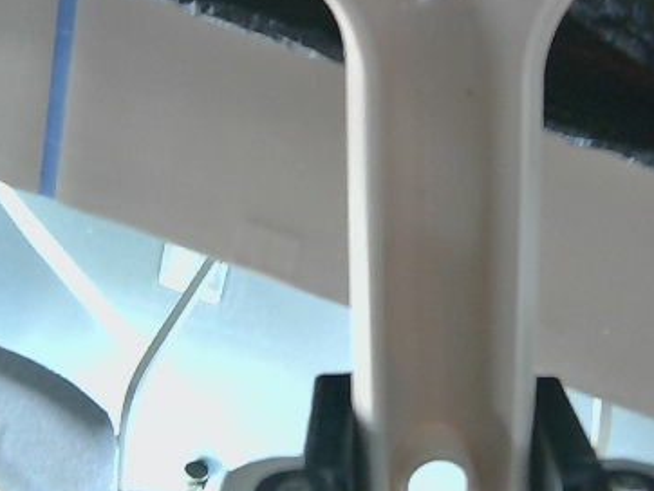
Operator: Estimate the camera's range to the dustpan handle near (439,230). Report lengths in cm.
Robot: 12.9 cm
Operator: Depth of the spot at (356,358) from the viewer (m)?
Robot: 0.138 m
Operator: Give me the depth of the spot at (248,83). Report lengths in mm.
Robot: 441 mm
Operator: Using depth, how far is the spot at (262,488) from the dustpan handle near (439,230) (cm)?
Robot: 4.7 cm
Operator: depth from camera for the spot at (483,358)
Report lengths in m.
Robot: 0.131 m
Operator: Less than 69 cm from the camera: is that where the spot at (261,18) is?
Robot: yep
